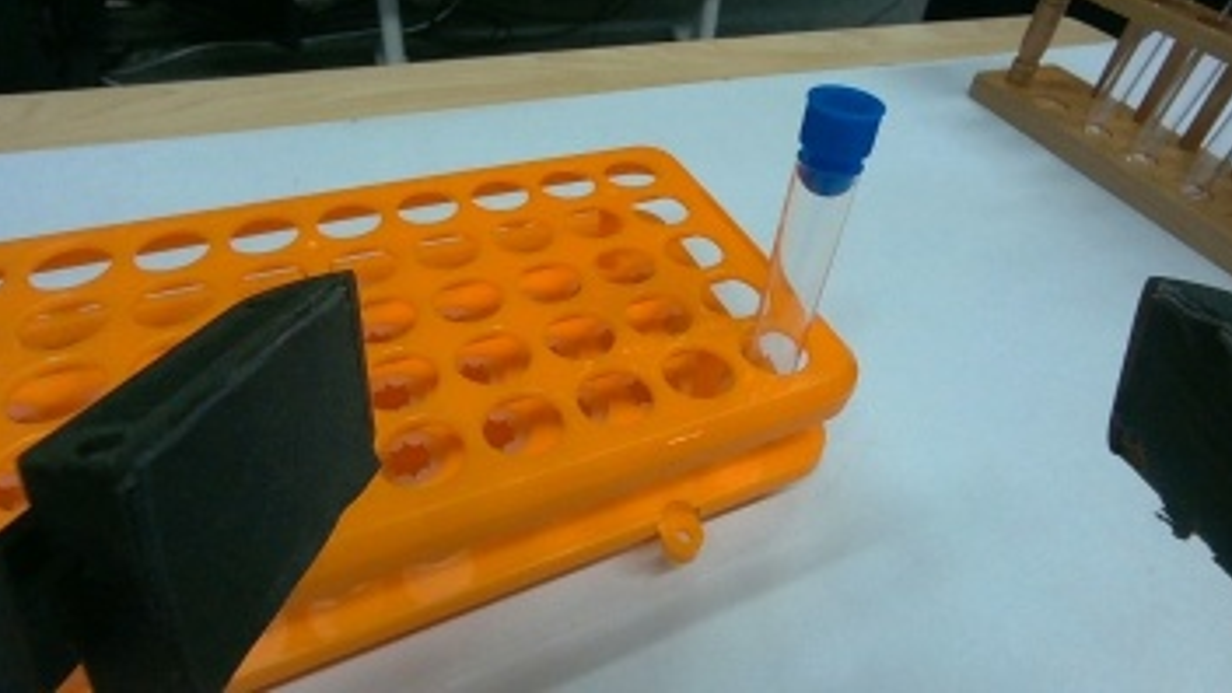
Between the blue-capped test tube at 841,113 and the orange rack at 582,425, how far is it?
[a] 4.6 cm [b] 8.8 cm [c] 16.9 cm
[b] 8.8 cm
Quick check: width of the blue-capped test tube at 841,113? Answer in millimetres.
13 mm.
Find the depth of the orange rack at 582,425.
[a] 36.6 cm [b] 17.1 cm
[b] 17.1 cm
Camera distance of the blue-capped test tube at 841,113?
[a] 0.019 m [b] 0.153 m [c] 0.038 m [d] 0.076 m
[b] 0.153 m
